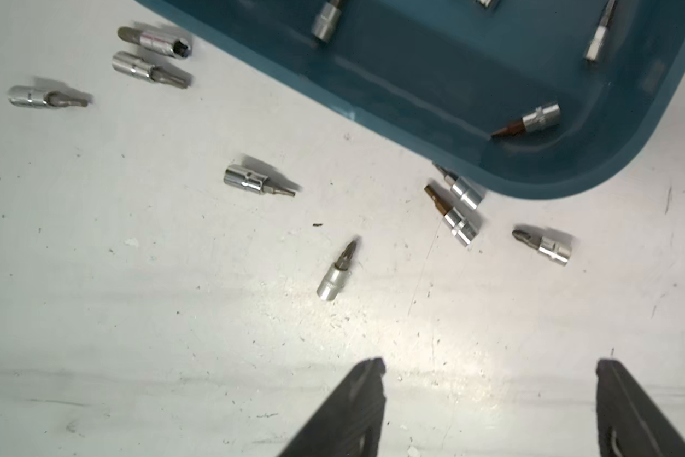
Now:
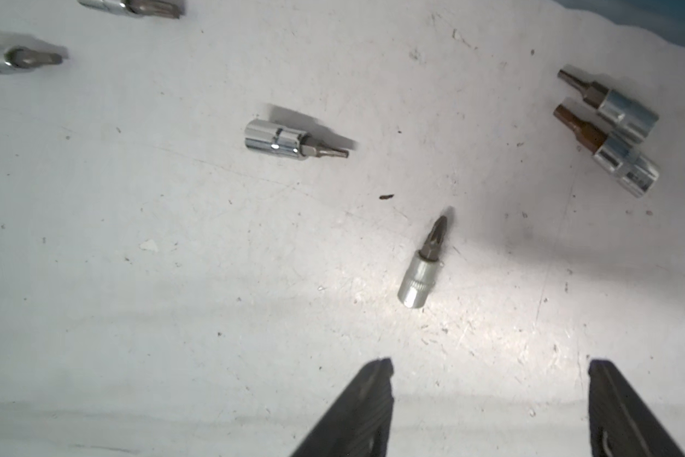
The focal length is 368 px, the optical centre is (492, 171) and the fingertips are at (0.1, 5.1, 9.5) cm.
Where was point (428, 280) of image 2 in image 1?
[339, 283]
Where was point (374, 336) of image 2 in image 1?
[296, 320]
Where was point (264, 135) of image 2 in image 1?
[238, 176]
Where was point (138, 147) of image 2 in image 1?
[136, 170]
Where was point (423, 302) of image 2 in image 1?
[334, 298]
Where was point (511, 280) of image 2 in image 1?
[394, 287]
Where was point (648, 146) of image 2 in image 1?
[481, 211]
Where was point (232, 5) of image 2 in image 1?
[226, 85]
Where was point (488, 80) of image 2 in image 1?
[391, 159]
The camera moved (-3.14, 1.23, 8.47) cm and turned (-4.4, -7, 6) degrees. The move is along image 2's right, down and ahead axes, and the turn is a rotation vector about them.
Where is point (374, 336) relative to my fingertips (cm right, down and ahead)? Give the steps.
Match in image 1: (296, 320)
Lens distortion: small
Without the rotation = (296, 320) rotated by (4.4, 7, -6) degrees = (368, 297)
Disparity in y = 297 - 336 = -39 px
Pixels from centre = 297 - 171 = 126 px
Depth = (focal length * move down - pixels from centre * move ahead) / disparity = (368 * 1.23 - 126 * 8.47) / (-39) = (452.64 - 1067.22) / (-39) = -614.58 / (-39) = 15.8 cm
Right of the camera ~ -5.1 cm
Down from the camera ~ 6.6 cm
From the fingertips = (right, down, depth) - fingertips = (-5.1, 6.6, 15.8) - (0.1, 5.1, 9.5) = (-5.2, 1.5, 6.3) cm
Between the fingers? no
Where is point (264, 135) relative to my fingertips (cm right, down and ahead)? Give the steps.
Match in image 1: (238, 176)
Lens distortion: small
Without the rotation = (238, 176) rotated by (4.4, 7, -6) degrees = (300, 171)
Disparity in x = 300 - 264 = 36 px
Pixels from centre = 300 - 492 = -192 px
Depth = (focal length * move right - pixels from centre * move ahead) / disparity = (368 * (-3.14) - (-192) * 8.47) / 36 = (-1155.52 - (-1626.24)) / 36 = 470.72 / 36 = 13.1 cm
Right of the camera = (x - centre x) * depth / focal length = (264 - 492) * 13.1 / 368 = -8.1 cm
Down from the camera = (y - centre y) * depth / focal length = (135 - 171) * 13.1 / 368 = -1.3 cm
From the fingertips = (right, down, depth) - fingertips = (-8.1, -1.3, 13.1) - (0.1, 5.1, 9.5) = (-8.2, -6.4, 3.6) cm
Between the fingers? no
